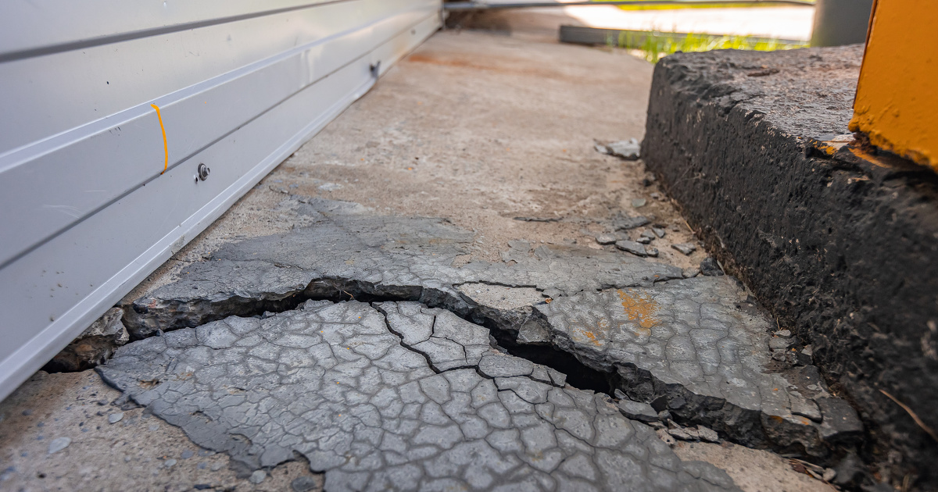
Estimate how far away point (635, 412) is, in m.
0.538
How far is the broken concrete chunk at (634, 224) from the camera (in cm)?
81.6
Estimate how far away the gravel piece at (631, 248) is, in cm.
75.2
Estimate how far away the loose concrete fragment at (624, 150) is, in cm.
106.0
